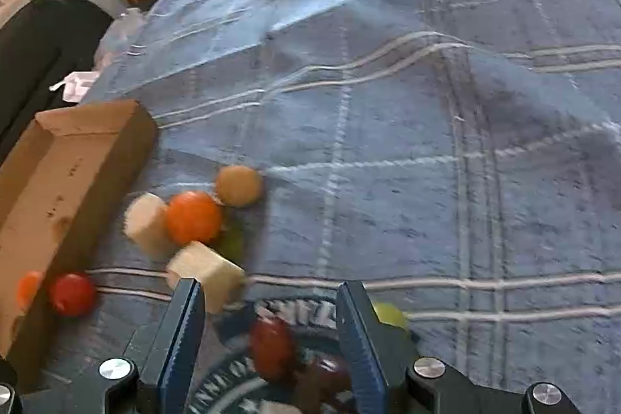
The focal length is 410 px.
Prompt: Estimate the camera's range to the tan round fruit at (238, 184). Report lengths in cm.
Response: 24 cm

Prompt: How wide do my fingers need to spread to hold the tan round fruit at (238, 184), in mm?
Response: 28 mm

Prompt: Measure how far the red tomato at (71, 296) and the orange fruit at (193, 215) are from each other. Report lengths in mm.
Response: 112 mm

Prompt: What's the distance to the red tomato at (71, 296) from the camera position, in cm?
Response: 25 cm

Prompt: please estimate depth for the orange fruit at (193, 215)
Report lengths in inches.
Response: 9 in

